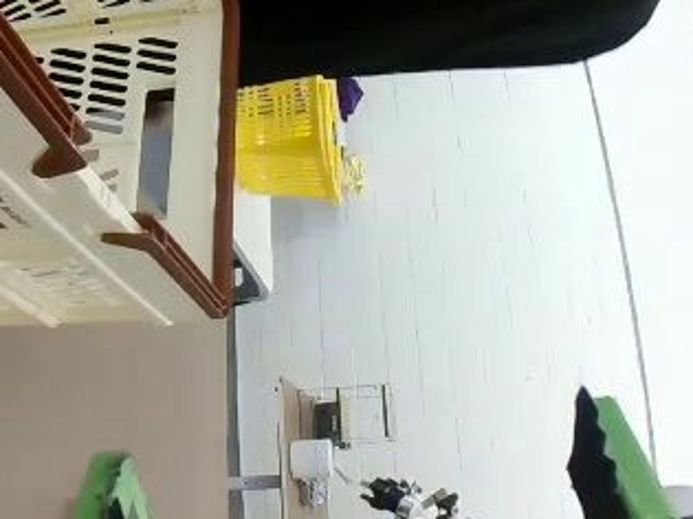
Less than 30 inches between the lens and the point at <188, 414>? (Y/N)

N

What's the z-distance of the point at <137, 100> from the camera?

Roughly 21.8 inches.

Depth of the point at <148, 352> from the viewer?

The point at <148, 352> sits about 35.7 inches away.

